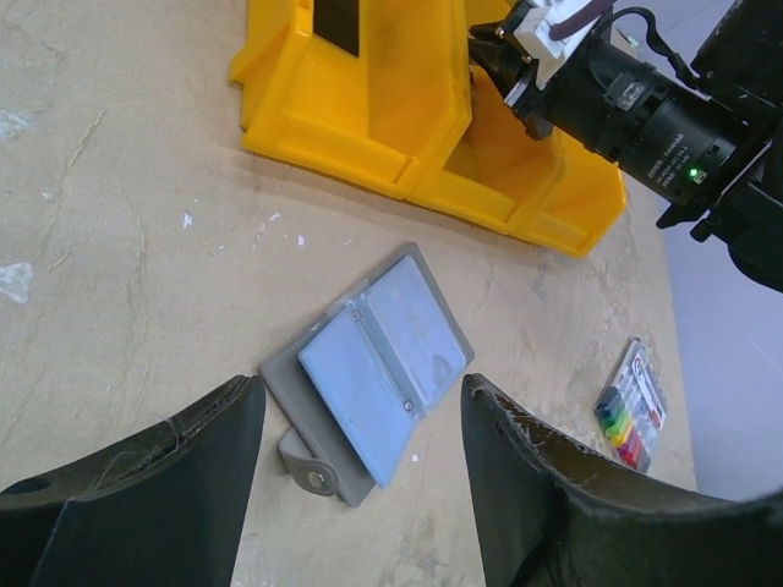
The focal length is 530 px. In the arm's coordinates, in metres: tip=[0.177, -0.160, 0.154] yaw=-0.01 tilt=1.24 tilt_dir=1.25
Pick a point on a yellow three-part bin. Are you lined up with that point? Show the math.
Yellow three-part bin: at (393, 119)
Where the gripper would land if it went straight down: (168, 415)
Error right in the image ≈ 0.115 m
Error up in the image ≈ 0.202 m
Image right, in the arm's axes = (cos(yaw), sin(yaw)) = (cos(-0.01), sin(-0.01)) = (1.000, -0.010)
Image up, in the arm's axes = (-sin(yaw), cos(yaw)) = (0.010, 1.000)
Move = error right * image right + error up * image up = 0.115 * (1.000, -0.010) + 0.202 * (0.010, 1.000) = (0.117, 0.201) m
Goal = tip + move = (0.177, -0.160) + (0.117, 0.201) = (0.294, 0.041) m
Distance to move = sqrt(0.117^2 + 0.201^2) = 0.233 m
Lined up (within 0.02 m)? 0.233 >= 0.02, so no
